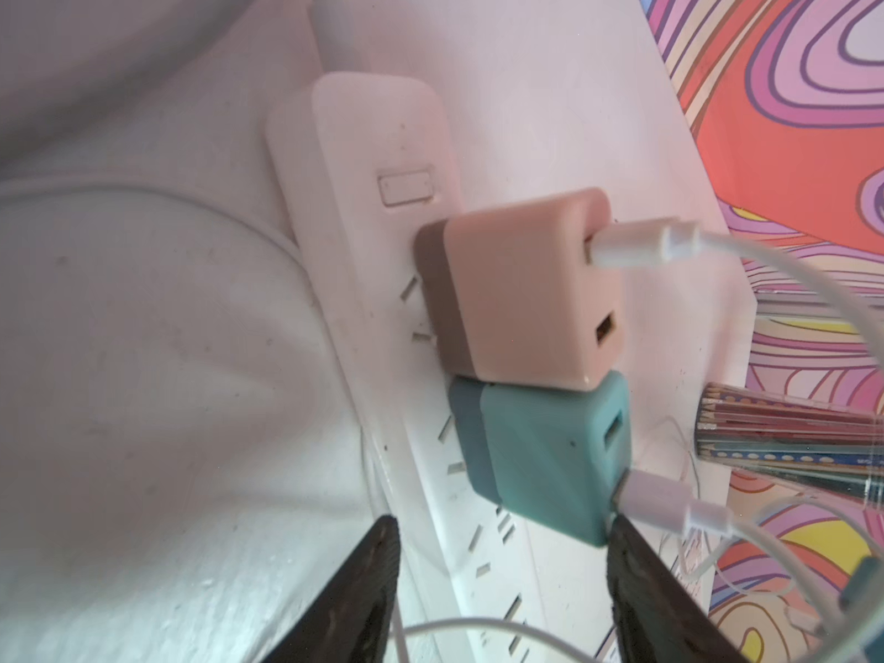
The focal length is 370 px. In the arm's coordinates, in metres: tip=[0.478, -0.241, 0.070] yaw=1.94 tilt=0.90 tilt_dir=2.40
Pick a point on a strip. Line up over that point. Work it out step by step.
Strip: at (366, 229)
Where the gripper would land: (434, 497)
Error right in the image: about -0.019 m
Error up in the image: about 0.074 m
Image right, in the arm's axes = (cos(yaw), sin(yaw)) = (cos(1.94), sin(1.94)) = (-0.361, 0.933)
Image up, in the arm's axes = (-sin(yaw), cos(yaw)) = (-0.933, -0.361)
Move = error right * image right + error up * image up = -0.019 * (-0.361, 0.933) + 0.074 * (-0.933, -0.361) = (-0.062, -0.044) m
New position = tip + move = (0.478, -0.241) + (-0.062, -0.044) = (0.416, -0.285) m
Distance to move = sqrt((-0.062)^2 + (-0.044)^2) = 0.076 m
Lined up before moving (within 0.02 m)? 0.076 >= 0.02, so no
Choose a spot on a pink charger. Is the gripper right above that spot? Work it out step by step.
Pink charger: at (527, 293)
Where the gripper would land: (434, 497)
Error right in the image: about -0.001 m
Error up in the image: about 0.058 m
Image right, in the arm's axes = (cos(yaw), sin(yaw)) = (cos(1.94), sin(1.94)) = (-0.361, 0.933)
Image up, in the arm's axes = (-sin(yaw), cos(yaw)) = (-0.933, -0.361)
Move = error right * image right + error up * image up = -0.001 * (-0.361, 0.933) + 0.058 * (-0.933, -0.361) = (-0.054, -0.022) m
New position = tip + move = (0.478, -0.241) + (-0.054, -0.022) = (0.424, -0.263) m
Distance to move = sqrt((-0.054)^2 + (-0.022)^2) = 0.058 m
Lined up (within 0.02 m)? 0.058 >= 0.02, so no
